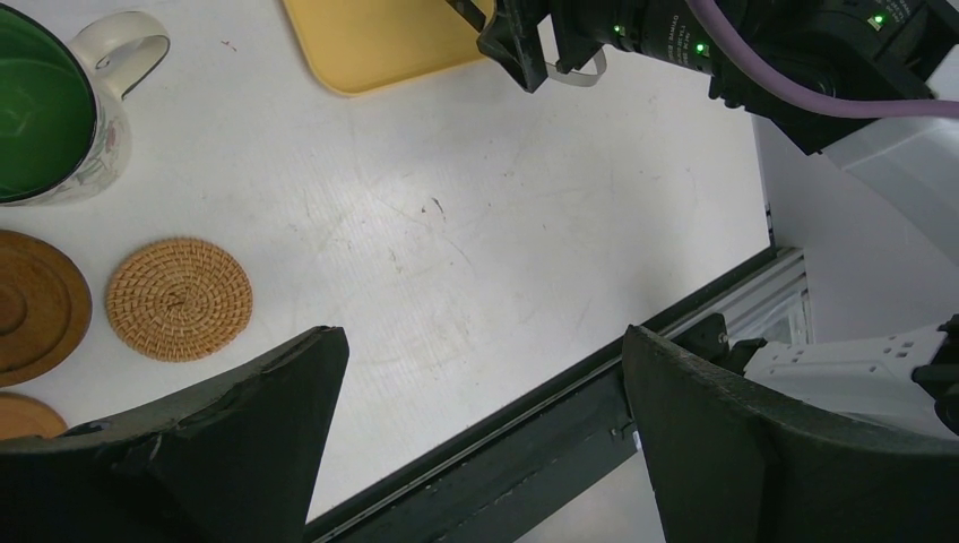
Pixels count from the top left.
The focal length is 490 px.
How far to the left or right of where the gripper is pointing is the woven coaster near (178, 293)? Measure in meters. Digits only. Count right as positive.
-0.241

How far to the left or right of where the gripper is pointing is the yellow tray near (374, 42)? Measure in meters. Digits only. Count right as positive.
-0.099

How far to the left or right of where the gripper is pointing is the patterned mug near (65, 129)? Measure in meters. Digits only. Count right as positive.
-0.291

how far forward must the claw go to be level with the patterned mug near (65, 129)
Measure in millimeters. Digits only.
209

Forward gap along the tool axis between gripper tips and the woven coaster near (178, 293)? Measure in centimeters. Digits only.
15.2

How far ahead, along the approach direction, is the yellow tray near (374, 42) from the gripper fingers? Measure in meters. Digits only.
0.354

